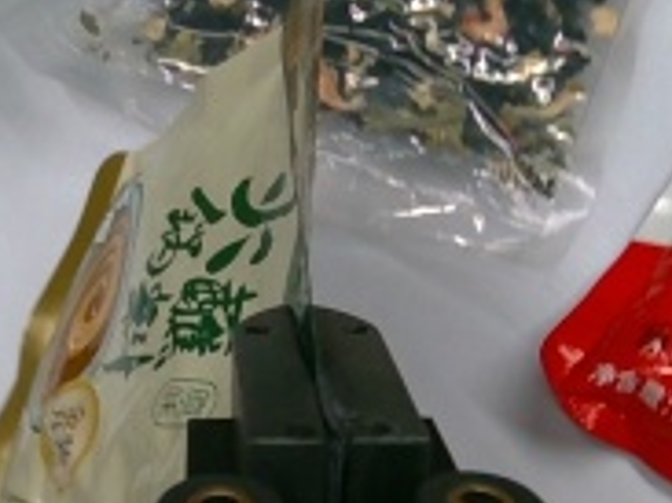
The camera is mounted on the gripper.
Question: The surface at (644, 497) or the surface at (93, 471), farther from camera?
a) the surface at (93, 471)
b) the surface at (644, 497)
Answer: b

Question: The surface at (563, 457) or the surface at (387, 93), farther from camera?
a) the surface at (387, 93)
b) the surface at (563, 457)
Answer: a

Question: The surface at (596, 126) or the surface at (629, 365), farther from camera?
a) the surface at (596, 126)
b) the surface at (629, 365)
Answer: a

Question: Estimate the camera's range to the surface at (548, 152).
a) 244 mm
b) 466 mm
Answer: a

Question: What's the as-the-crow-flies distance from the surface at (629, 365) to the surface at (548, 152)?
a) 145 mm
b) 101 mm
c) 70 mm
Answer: c

